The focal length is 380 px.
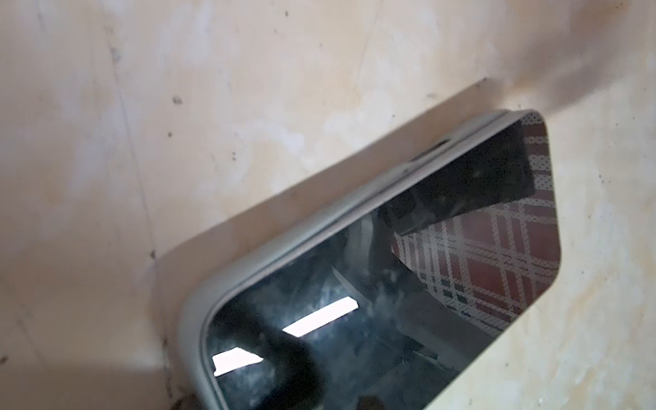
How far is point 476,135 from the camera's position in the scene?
138 mm

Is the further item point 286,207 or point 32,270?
point 286,207

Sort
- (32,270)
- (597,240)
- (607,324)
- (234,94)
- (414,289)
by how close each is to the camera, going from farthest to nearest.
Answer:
(607,324) > (597,240) > (414,289) > (234,94) > (32,270)

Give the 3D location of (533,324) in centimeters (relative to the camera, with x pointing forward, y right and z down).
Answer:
(20.4, 9.9, 5.5)

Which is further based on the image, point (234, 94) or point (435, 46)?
point (435, 46)

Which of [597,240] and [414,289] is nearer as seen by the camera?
[414,289]

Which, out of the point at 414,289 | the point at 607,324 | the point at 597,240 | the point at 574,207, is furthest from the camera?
the point at 607,324

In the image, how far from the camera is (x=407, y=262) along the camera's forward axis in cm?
12.1

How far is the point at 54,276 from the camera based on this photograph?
0.073 metres

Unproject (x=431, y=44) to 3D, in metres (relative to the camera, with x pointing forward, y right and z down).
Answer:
(0.138, 0.035, -0.052)

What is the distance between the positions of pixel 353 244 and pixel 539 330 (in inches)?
5.85

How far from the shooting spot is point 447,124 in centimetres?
14.8

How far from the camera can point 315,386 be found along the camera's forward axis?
10.4 cm

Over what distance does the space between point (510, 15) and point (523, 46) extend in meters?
0.015

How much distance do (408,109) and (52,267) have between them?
0.113 metres

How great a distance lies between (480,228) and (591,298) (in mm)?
148

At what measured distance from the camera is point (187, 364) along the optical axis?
0.089 m

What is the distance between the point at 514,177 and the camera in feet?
0.485

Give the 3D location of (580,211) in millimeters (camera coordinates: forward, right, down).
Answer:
(225, 133, 3)

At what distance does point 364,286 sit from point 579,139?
16.7 cm

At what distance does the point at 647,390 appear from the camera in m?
0.324

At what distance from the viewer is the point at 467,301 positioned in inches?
5.57

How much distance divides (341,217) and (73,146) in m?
0.069
